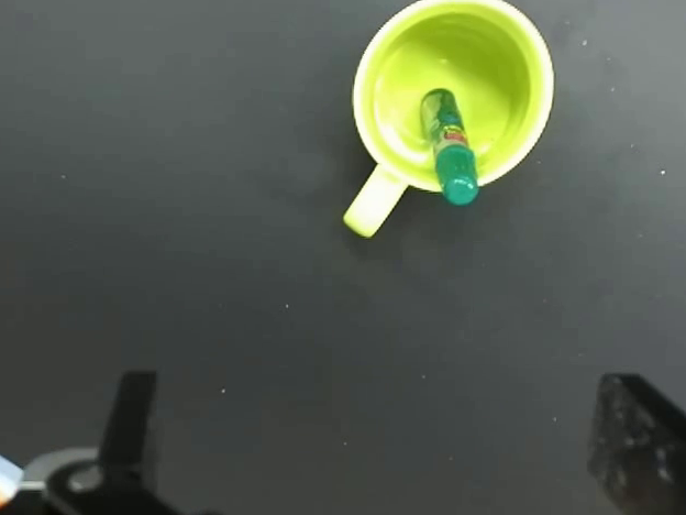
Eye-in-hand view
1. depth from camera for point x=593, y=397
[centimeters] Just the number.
49.6
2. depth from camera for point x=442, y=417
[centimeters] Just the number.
50.3
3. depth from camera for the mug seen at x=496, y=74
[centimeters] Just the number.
45.5
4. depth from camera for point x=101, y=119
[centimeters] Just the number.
48.4
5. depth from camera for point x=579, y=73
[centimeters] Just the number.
46.5
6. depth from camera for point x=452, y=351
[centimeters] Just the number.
49.6
